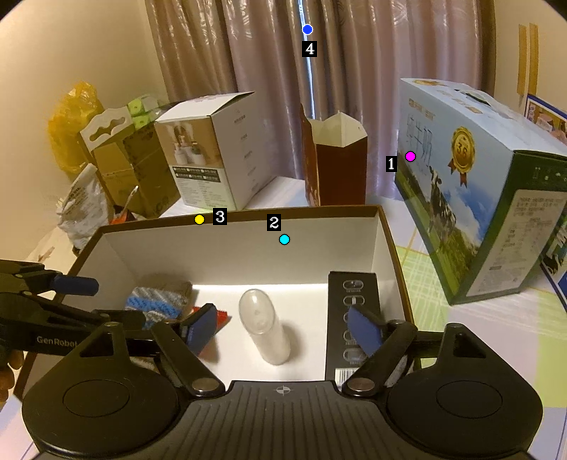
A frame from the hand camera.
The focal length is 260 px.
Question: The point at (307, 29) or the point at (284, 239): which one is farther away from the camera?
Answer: the point at (307, 29)

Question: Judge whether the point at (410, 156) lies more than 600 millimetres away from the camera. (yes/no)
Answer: no

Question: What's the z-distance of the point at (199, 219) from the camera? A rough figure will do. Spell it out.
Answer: two hundred sixty-five millimetres

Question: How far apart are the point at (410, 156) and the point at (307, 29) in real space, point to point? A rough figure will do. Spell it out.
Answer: nine hundred forty-one millimetres

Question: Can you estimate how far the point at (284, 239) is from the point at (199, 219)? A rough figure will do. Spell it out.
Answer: ninety millimetres

